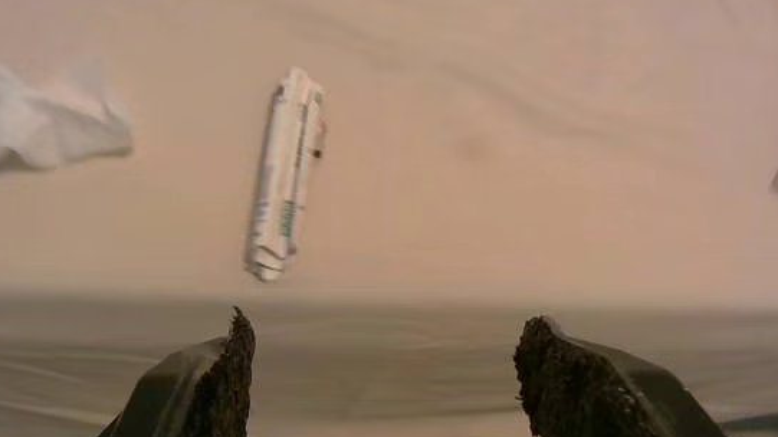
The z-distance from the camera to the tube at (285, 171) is 36 cm.
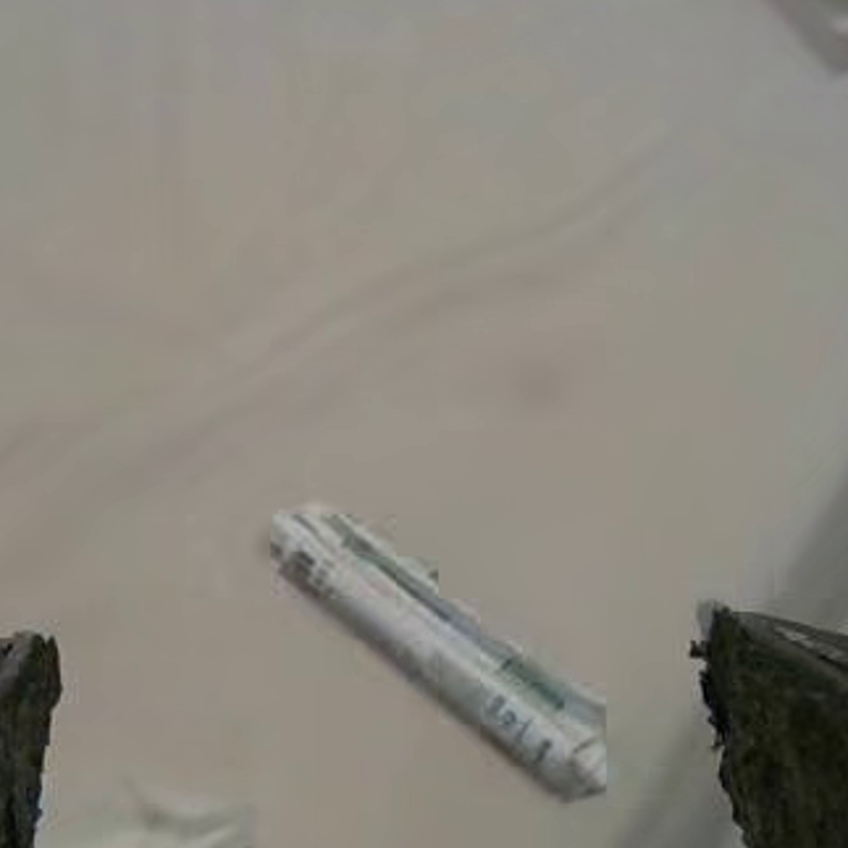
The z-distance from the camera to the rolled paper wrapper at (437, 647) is 38 cm.
